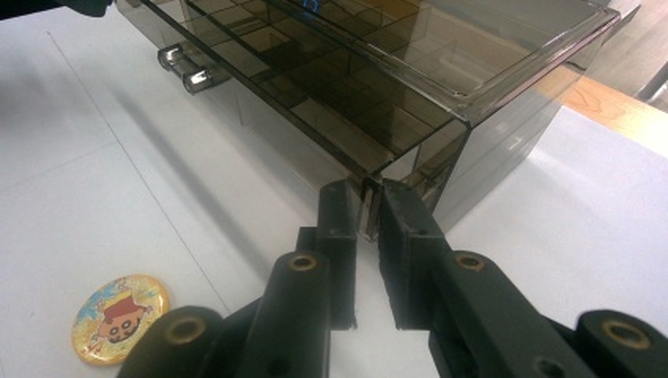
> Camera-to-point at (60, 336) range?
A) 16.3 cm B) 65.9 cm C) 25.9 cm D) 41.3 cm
A
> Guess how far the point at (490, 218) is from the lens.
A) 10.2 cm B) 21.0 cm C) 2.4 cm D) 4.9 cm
B
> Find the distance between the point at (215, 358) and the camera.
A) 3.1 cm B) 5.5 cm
B
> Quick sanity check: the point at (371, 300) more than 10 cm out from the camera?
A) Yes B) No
A
